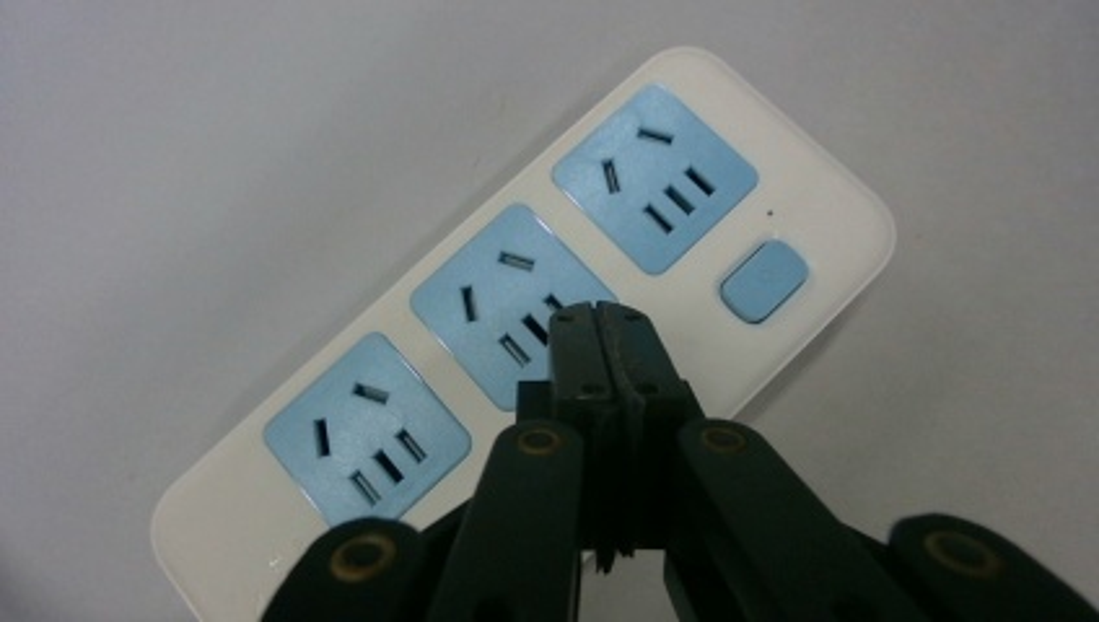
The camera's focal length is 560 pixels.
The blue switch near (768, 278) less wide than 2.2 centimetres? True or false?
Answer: true
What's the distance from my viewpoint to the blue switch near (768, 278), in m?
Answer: approx. 0.120 metres
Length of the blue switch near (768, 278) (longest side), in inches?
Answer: approx. 0.7 inches
